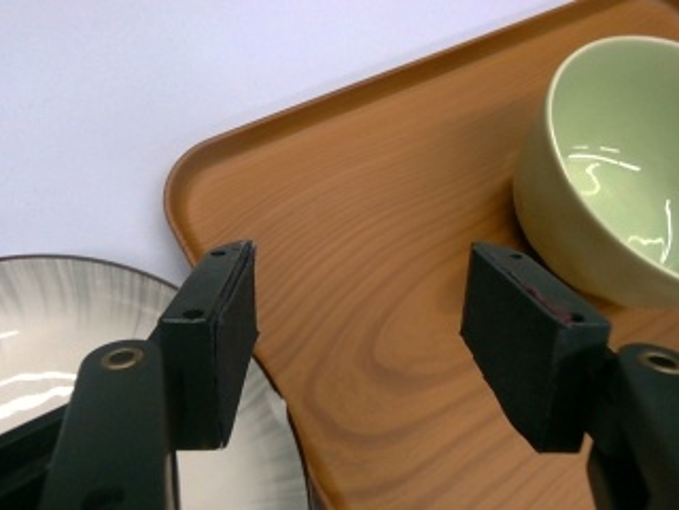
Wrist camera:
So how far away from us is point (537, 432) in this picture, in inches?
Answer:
3.1 inches
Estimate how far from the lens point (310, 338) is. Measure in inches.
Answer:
7.6 inches
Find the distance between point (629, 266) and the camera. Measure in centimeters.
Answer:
16.9 centimeters
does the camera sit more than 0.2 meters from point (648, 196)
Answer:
Yes
